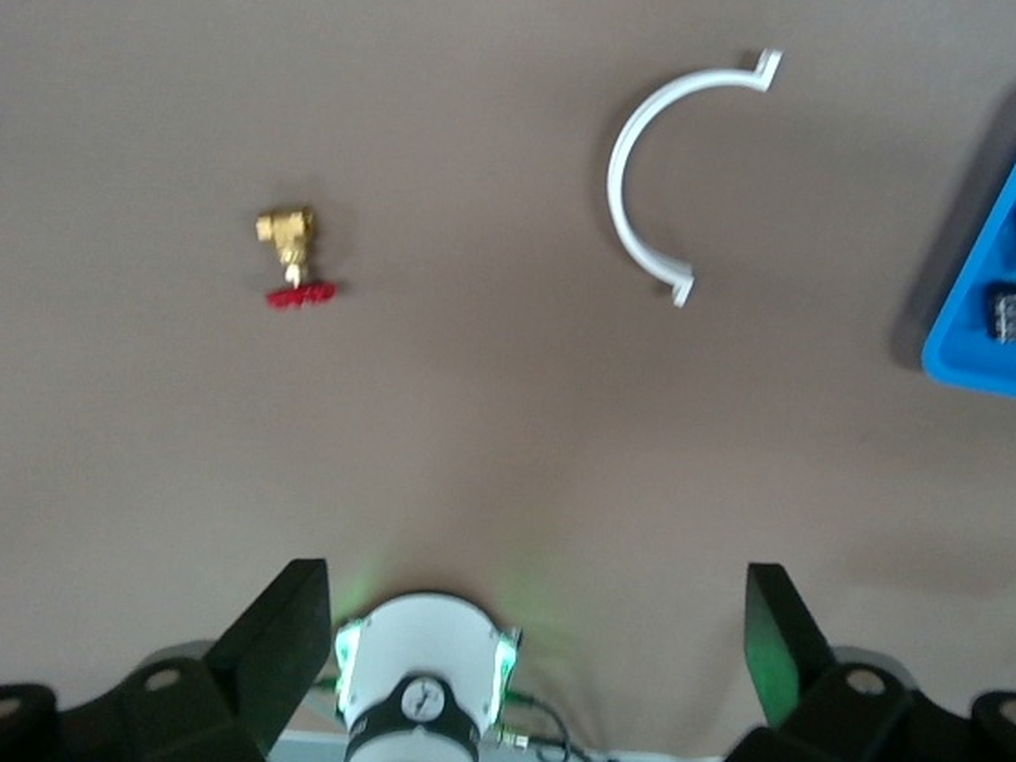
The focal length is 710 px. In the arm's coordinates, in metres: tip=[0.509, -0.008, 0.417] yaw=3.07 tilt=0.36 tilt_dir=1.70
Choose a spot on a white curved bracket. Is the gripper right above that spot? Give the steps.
White curved bracket: pixel (675, 271)
Spot straight below the gripper: (522, 181)
Error right in the picture ≈ 0.116 m
Error up in the picture ≈ -0.072 m
Picture right, in the arm's axes = (cos(yaw), sin(yaw)) = (cos(3.07), sin(3.07)) = (-0.997, 0.072)
Picture up, in the arm's axes = (-sin(yaw), cos(yaw)) = (-0.072, -0.997)
Move = error right * picture right + error up * picture up = 0.116 * (-0.997, 0.072) + (-0.072) * (-0.072, -0.997) = (-0.110, 0.080) m
Goal = tip + move = (0.509, -0.008) + (-0.110, 0.080) = (0.399, 0.072) m
Distance to move = sqrt((-0.110)^2 + 0.080^2) = 0.136 m
Lined up (within 0.02 m)? 0.136 >= 0.02, so no
